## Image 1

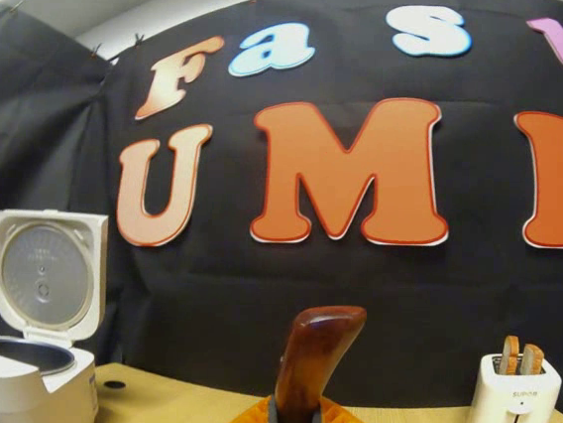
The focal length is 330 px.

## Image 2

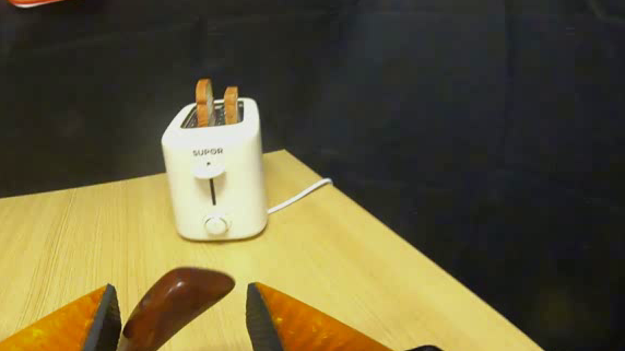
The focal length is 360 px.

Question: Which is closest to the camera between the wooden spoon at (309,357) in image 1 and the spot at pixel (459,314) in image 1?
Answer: wooden spoon at (309,357) in image 1

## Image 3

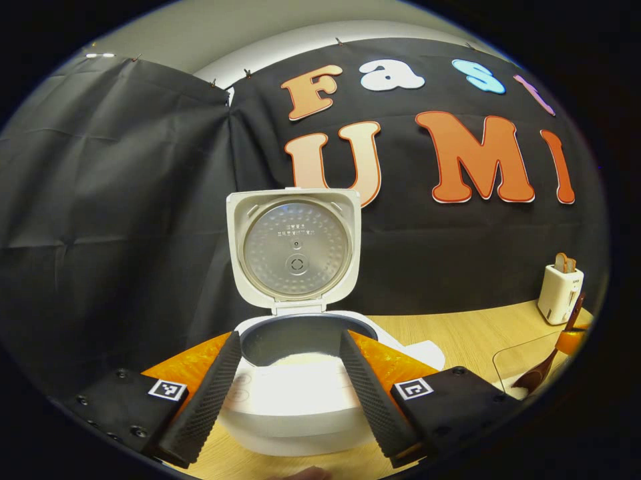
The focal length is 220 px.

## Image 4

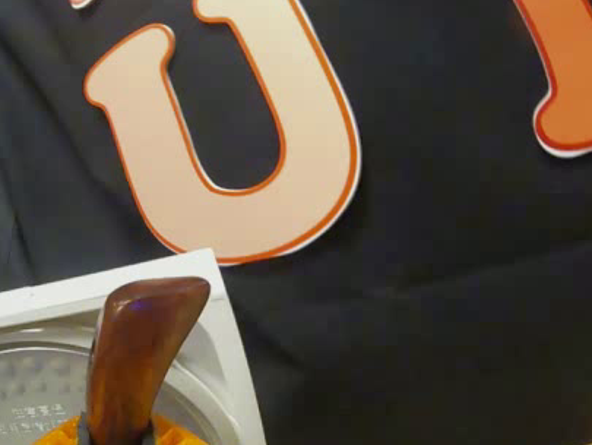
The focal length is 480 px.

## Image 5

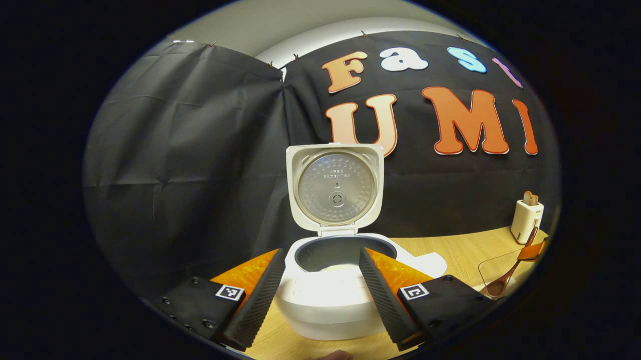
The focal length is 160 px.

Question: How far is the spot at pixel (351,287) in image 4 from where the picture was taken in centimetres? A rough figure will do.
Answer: 39

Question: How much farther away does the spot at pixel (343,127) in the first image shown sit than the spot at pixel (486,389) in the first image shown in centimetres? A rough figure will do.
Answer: 39

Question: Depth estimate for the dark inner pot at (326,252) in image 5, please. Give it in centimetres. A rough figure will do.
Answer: 36

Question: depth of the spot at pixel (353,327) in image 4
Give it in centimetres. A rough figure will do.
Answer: 39

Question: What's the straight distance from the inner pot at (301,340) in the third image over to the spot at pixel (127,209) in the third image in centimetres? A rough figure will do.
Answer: 64

